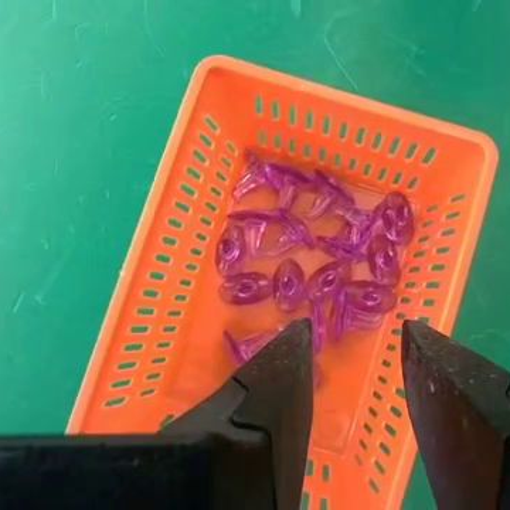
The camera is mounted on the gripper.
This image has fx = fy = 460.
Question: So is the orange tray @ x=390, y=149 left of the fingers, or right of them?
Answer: right

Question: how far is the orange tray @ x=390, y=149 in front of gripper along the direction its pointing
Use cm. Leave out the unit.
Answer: 9.1

